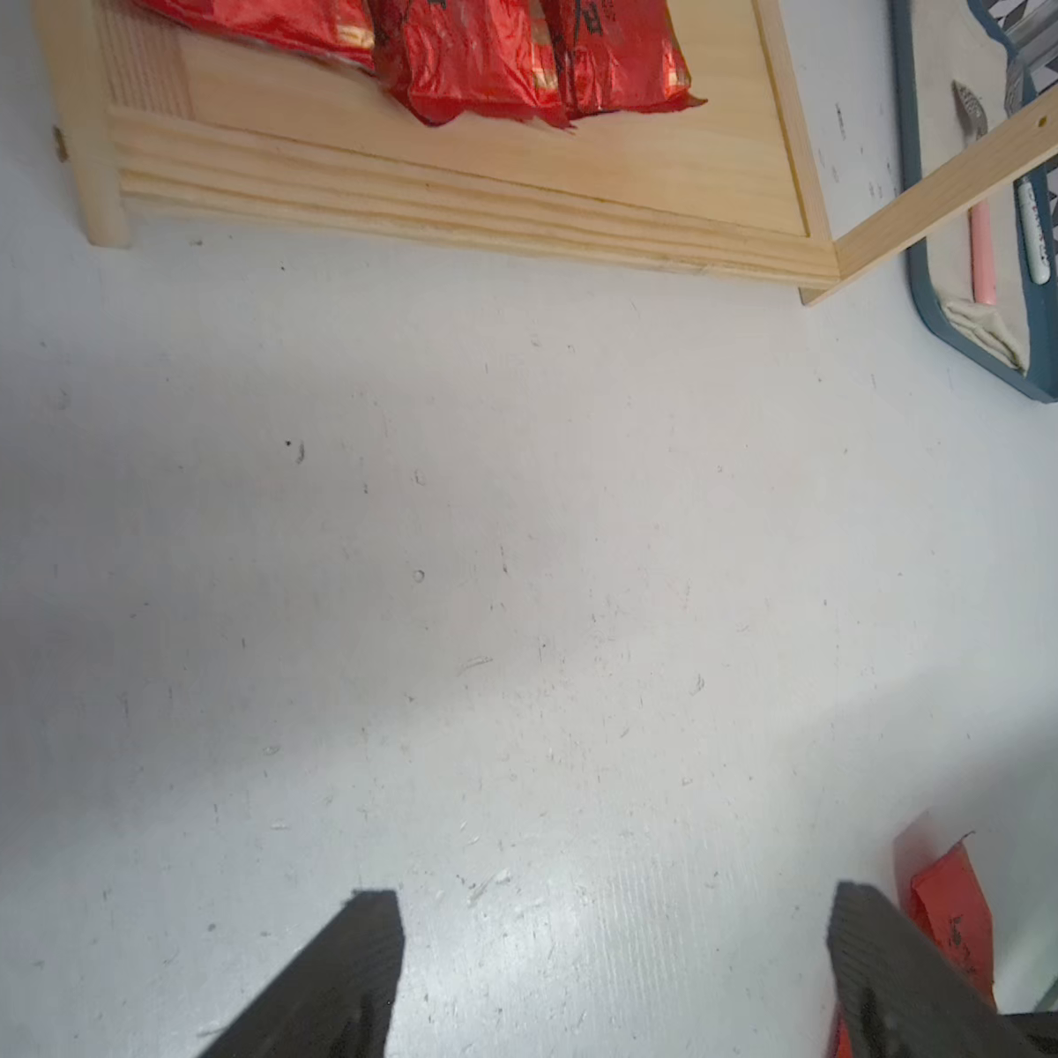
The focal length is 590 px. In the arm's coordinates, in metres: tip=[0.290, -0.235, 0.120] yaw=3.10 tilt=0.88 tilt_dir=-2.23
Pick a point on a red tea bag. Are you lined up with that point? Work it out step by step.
Red tea bag: pixel (464, 56)
Where the gripper would land if lowered vertically: (393, 809)
Offset right in the image ≈ -0.008 m (measured parallel to the ground, though from here the point appears right of the landing spot)
Offset up in the image ≈ 0.204 m
Image right, in the arm's axes = (cos(yaw), sin(yaw)) = (cos(3.10), sin(3.10)) = (-0.999, 0.042)
Image up, in the arm's axes = (-sin(yaw), cos(yaw)) = (-0.042, -0.999)
Move = offset right * image right + offset up * image up = -0.008 * (-0.999, 0.042) + 0.204 * (-0.042, -0.999) = (-0.001, -0.204) m
Target = tip + move = (0.290, -0.235) + (-0.001, -0.204) = (0.289, -0.439) m
Length of the move = sqrt((-0.001)^2 + (-0.204)^2) = 0.204 m
Lined up (within 0.02 m)? 0.204 >= 0.02, so no
